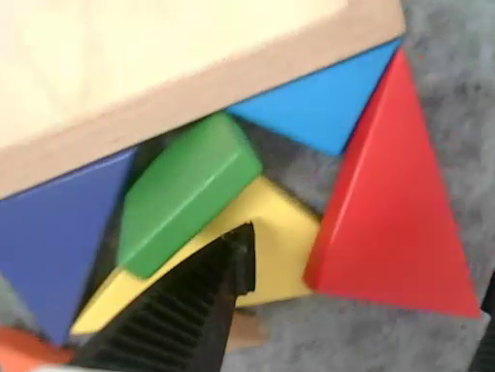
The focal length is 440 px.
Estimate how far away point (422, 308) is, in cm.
13.6
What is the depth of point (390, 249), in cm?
12.7
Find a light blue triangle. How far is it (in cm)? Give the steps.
Position in the image: (319, 108)
Opposite edges: (312, 72), (343, 148)
Size in pixels = sqrt((343 - 312)^2 + (148 - 72)^2) = 82 px
Real size ≈ 2.3 cm
Distance from the camera = focal length * real size / size in pixels = 440 * 2.3 / 82 = 12.3 cm
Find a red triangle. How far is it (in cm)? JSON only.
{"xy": [390, 199], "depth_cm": 12.2}
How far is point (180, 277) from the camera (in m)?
0.10
